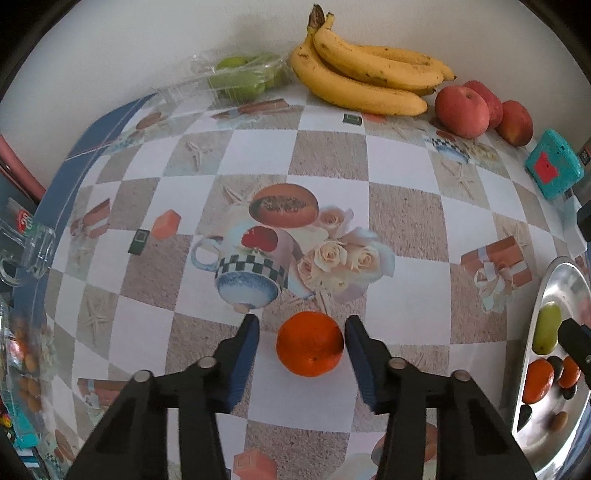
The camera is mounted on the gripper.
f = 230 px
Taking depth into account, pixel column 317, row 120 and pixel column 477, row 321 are 9.5 inches apart.
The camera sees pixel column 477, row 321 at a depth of 5.2 inches.
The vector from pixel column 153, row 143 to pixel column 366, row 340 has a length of 12.2 inches.
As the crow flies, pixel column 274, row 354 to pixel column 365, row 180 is 6.0 inches.
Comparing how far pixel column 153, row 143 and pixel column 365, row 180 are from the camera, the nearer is pixel column 365, row 180.
